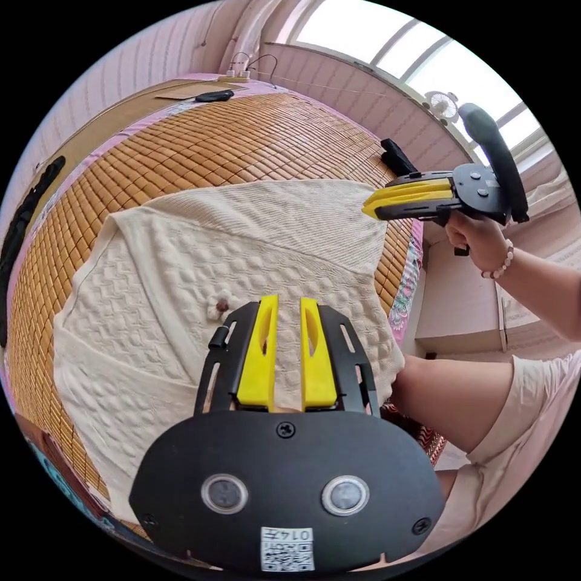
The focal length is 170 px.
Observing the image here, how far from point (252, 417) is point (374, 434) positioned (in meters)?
0.043

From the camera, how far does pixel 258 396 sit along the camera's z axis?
0.062m

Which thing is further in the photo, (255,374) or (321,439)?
(255,374)

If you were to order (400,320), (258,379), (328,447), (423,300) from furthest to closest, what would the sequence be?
(423,300) > (400,320) > (258,379) > (328,447)

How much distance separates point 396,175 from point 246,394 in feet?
2.897

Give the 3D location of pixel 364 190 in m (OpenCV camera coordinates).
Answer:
(0.207, -0.307, 0.418)

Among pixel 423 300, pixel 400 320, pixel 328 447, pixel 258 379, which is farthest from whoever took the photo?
pixel 423 300

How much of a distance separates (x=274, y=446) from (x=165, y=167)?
47.1 centimetres

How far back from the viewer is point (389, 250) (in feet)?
1.260

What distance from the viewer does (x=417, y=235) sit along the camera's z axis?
1.588 ft

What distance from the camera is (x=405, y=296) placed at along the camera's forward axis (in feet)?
1.288

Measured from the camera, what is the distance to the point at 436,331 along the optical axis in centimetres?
106.4

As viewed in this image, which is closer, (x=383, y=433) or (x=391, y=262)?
(x=383, y=433)

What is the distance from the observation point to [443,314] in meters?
1.077

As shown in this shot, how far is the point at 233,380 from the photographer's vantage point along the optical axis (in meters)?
0.066

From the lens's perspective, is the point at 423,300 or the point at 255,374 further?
the point at 423,300

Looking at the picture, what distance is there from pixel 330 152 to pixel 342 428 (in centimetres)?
65.7

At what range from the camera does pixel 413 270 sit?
16.80 inches

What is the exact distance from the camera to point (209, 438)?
4.0 centimetres

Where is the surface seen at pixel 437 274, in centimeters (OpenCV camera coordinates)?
(147.3, -22.0, 136.0)

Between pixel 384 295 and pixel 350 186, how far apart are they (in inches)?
12.16

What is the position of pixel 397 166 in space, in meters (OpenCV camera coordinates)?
(0.438, -0.549, 0.513)

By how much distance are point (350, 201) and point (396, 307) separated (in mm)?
286
